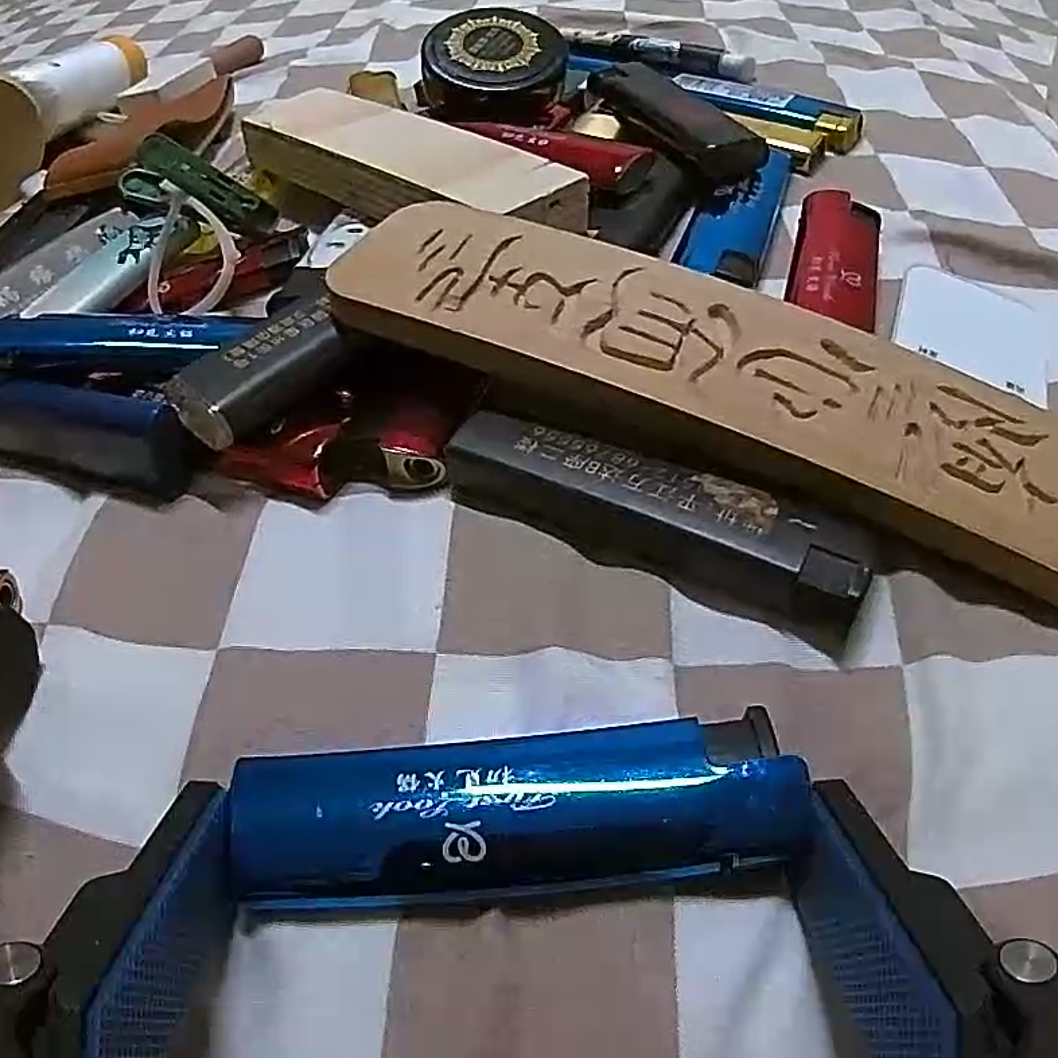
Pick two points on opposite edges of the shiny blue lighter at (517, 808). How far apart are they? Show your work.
Physical span ≈ 2.1 cm
Edge pixels: (510, 739), (526, 896)
Span in pixels = √((526 − 510)² + (896 − 739)²) = 158 px
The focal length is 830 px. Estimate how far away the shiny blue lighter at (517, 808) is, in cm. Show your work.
Distance from the camera = focal length × physical span / span in pixels = 830 × 2.1 / 158 = 11.0 cm
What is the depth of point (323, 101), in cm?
23.0
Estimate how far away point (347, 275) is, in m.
0.161
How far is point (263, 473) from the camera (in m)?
0.161
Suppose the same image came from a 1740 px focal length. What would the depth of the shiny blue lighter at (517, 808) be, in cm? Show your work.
Distance from the camera = focal length × physical span / span in pixels = 1740 × 2.1 / 158 = 23.1 cm
